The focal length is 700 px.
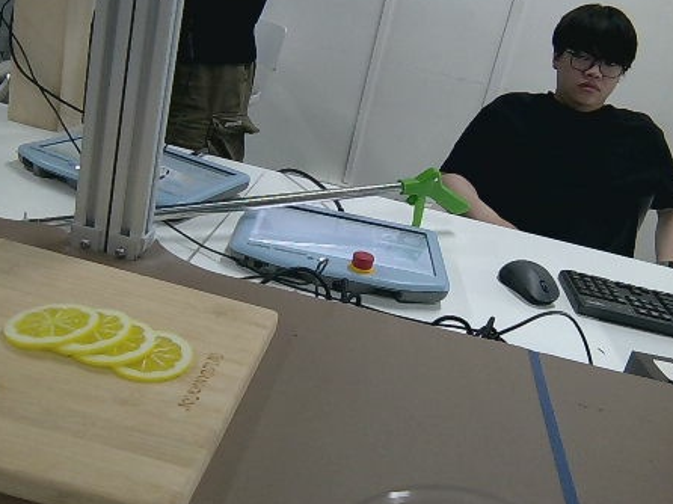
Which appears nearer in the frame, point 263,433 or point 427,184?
point 263,433

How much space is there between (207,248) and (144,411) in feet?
1.753

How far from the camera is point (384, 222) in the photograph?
1107 millimetres

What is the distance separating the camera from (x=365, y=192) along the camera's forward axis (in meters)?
1.085

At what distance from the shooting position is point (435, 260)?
39.55 inches

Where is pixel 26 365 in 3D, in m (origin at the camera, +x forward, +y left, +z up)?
(0.449, 0.194, -0.071)

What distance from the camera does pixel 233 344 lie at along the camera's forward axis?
52.1 centimetres

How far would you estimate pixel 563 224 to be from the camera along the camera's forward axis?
1.683 m

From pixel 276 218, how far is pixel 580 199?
0.943 meters

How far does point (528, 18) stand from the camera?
2.342m

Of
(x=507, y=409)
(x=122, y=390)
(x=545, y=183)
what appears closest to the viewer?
(x=122, y=390)

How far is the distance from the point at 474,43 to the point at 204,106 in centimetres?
116.1

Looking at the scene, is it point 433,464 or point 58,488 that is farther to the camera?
point 433,464

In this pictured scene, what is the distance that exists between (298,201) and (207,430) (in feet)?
2.063

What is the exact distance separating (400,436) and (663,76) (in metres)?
2.304

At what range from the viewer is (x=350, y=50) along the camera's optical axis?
8.021 feet

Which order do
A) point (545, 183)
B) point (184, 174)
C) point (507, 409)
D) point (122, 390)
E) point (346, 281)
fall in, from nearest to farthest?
point (122, 390), point (507, 409), point (346, 281), point (184, 174), point (545, 183)

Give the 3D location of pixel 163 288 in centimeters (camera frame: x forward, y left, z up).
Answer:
(57.7, 14.0, -3.0)

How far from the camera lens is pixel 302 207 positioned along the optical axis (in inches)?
42.93

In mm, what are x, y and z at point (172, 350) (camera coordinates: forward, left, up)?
(491, 113, -68)

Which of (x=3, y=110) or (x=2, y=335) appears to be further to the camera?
(x=3, y=110)

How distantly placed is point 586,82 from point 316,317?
4.445 feet

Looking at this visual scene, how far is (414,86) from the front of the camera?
2472 millimetres
